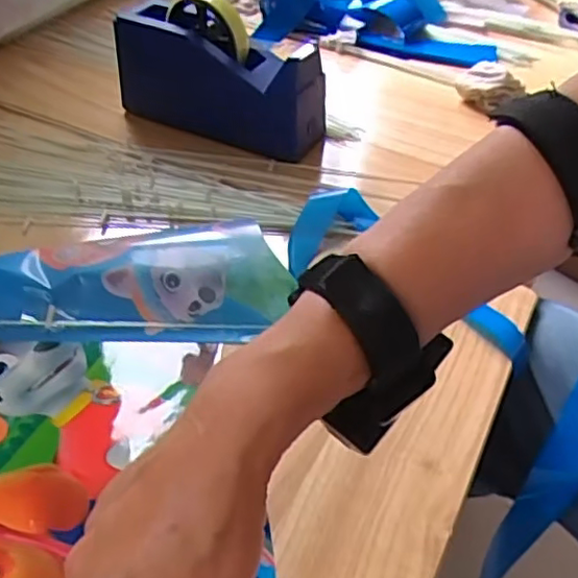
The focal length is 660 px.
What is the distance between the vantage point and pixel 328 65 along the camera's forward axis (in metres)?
0.797

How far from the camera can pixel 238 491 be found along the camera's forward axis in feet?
0.800

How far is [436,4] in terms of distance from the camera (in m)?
0.858

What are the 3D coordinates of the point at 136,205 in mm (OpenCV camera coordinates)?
(-130, -71, 566)

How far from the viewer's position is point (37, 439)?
1.329 ft

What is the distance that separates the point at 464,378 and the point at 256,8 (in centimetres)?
62.8

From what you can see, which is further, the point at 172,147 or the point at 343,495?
the point at 172,147

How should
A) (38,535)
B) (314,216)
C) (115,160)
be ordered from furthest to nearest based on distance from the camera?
1. (115,160)
2. (314,216)
3. (38,535)

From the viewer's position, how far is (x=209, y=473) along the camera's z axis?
0.801ft

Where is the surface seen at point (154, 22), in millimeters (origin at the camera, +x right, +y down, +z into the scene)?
(-123, -245, 611)

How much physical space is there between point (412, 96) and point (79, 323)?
1.475 ft

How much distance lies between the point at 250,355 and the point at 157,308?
0.231 metres

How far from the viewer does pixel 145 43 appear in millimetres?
631

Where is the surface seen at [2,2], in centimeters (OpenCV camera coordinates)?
(-37.4, -37.4, 87.0)

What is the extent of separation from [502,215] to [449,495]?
0.626ft

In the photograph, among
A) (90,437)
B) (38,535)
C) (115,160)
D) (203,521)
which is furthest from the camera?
(115,160)

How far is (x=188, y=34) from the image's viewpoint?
0.605m

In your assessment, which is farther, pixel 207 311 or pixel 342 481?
pixel 207 311

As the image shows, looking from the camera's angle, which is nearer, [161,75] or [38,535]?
[38,535]

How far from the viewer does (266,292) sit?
0.469 metres

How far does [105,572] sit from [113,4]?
82.9 cm

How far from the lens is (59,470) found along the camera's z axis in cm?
39.1

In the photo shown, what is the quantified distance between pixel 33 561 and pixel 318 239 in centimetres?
31.1
